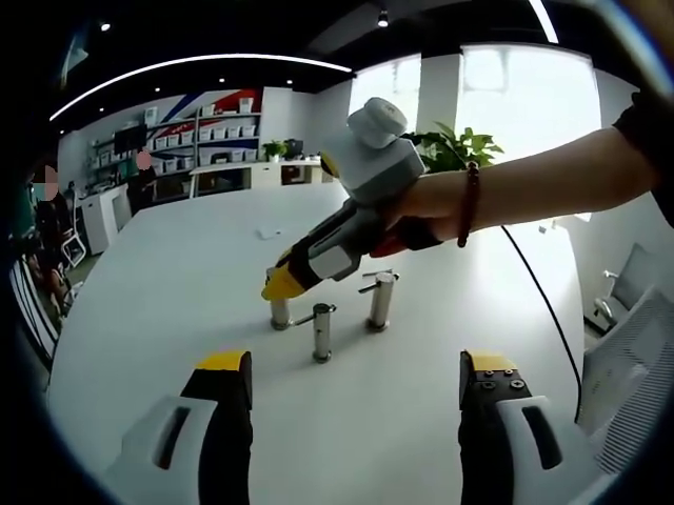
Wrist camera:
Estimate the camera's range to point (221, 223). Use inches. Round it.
Close to 20 inches.
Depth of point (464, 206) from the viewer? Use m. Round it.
Estimated at 0.16 meters.
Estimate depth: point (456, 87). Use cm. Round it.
It's 195 centimeters away.
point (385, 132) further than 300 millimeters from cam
No.
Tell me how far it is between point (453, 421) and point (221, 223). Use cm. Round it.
Approximately 61 centimeters.
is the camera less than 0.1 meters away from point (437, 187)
No.
